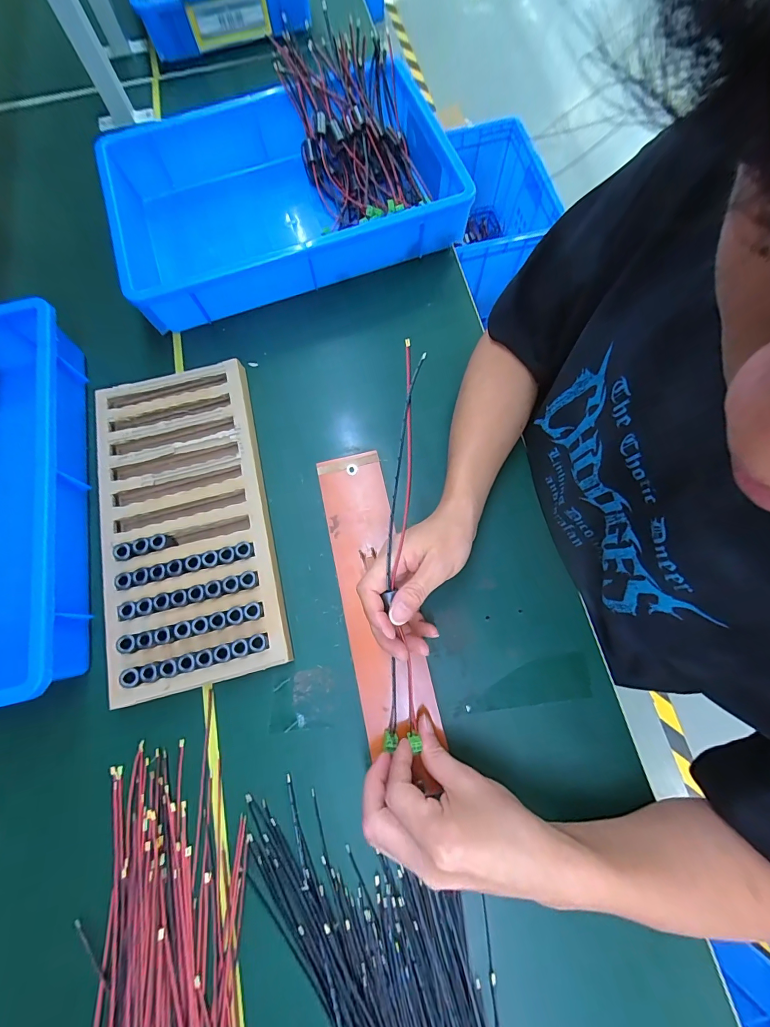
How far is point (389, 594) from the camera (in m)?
0.341
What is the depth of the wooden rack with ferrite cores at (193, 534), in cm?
43.0
